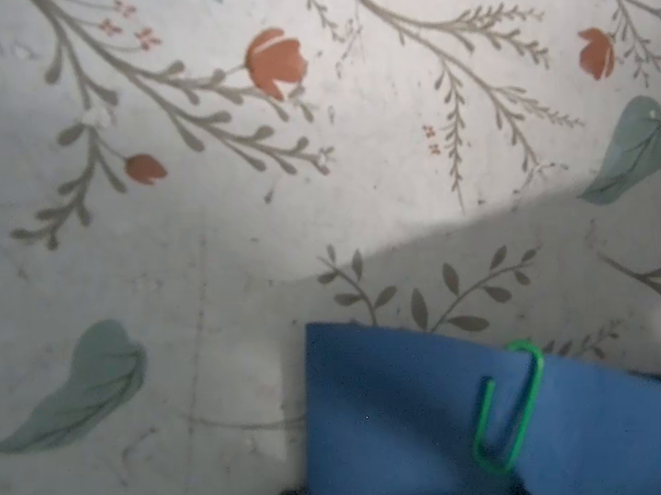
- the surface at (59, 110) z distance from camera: 9.0 cm.
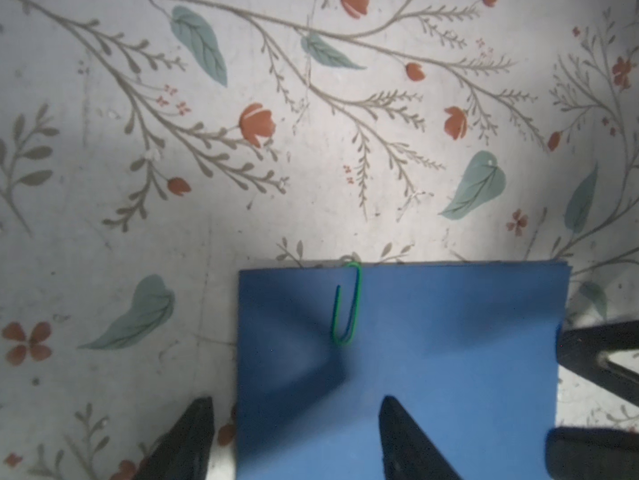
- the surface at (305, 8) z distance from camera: 9.8 cm.
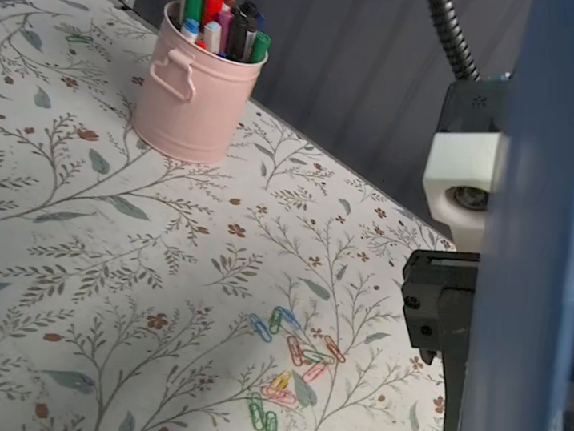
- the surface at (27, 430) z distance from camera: 37.3 cm.
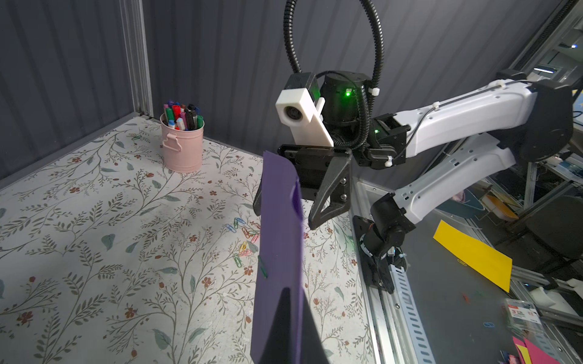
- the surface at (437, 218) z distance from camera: 75.7 cm.
